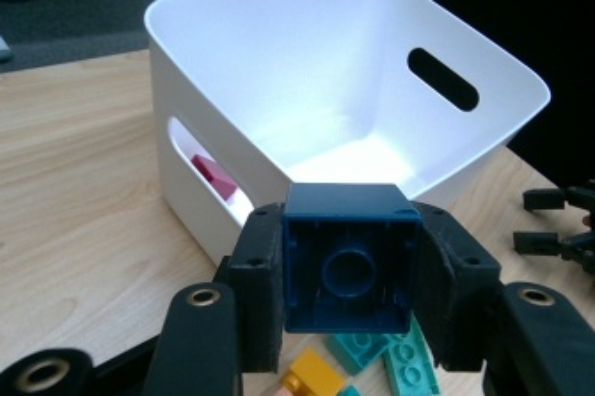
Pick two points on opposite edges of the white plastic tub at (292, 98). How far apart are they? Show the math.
Actual span ≈ 28.0 cm
Edges: (156, 134), (547, 97)
Apparent span = √((547 - 156)² + (134 - 97)²) = 393 px
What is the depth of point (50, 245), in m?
0.26
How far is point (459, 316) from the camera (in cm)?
7.5
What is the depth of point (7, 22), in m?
1.34
